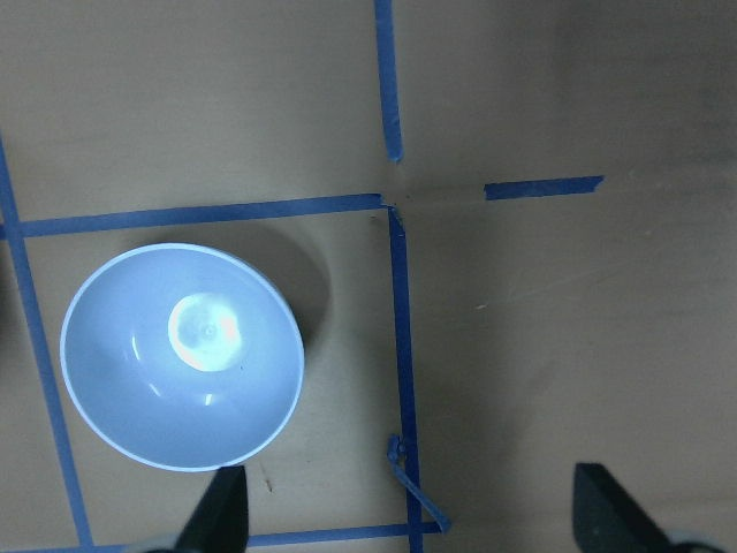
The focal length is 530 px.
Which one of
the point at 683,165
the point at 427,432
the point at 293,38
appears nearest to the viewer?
the point at 293,38

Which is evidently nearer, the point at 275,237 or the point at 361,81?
the point at 361,81

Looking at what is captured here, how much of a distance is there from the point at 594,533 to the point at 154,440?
27.1 cm

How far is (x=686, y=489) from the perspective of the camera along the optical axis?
1.262 feet

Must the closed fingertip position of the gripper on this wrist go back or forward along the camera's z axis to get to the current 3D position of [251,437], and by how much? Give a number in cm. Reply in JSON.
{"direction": "forward", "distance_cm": 16.2}

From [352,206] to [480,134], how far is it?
8.9cm

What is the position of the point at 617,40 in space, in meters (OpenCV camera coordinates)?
(0.143, -0.138, 0.312)

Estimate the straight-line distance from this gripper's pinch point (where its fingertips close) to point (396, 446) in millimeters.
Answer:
218

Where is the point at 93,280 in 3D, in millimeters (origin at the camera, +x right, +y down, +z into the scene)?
(-155, 3, 295)

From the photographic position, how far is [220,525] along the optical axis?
0.119 metres

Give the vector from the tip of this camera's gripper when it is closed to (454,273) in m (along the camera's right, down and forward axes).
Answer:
(0.040, -0.060, 0.183)

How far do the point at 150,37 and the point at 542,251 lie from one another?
26.9 cm

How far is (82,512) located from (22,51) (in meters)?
0.310

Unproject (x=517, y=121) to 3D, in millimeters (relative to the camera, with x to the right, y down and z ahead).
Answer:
(87, -93, 322)

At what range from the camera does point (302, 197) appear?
331 millimetres

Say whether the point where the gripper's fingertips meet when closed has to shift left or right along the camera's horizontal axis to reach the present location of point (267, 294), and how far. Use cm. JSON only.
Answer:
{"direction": "left", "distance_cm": 7.7}

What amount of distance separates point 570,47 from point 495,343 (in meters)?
0.188

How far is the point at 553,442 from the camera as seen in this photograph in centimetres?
37.4

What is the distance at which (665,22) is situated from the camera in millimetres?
310

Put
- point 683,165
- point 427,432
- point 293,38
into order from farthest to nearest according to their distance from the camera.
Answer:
point 427,432, point 683,165, point 293,38

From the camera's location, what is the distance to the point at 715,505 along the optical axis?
38.8 centimetres

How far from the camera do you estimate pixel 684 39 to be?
0.312 meters

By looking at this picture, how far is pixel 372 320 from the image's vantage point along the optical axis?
13.80 inches

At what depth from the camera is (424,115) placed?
320mm

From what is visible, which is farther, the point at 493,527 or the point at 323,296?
the point at 493,527

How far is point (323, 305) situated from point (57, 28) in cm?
22.5
